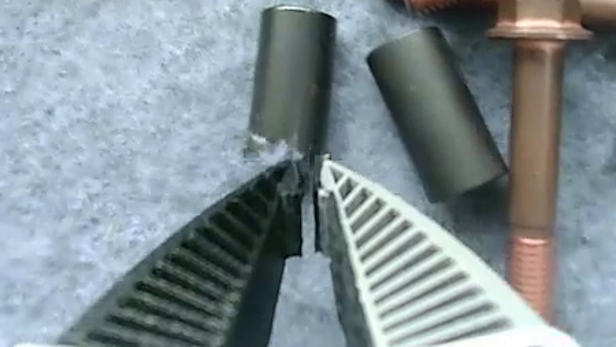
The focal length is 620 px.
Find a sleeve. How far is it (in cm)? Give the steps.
Location: (293, 77)
Edges: (286, 144), (300, 9)
Apparent size = √((300 - 286)² + (144 - 9)²) = 136 px
Real size ≈ 2.9 cm
Depth = focal length · real size / apparent size = 620 · 2.9 / 136 = 13.2 cm
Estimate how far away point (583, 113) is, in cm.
13.3
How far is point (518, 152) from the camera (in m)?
0.122
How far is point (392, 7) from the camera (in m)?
0.145
